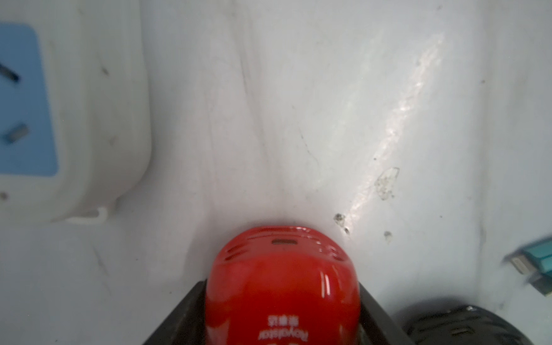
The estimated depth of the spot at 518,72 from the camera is 7.9 cm.
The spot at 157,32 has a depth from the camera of 7.4 cm.
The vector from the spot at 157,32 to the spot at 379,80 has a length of 8.1 cm.
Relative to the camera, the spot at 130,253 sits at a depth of 9.2 cm.
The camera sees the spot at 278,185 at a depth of 8.7 cm.
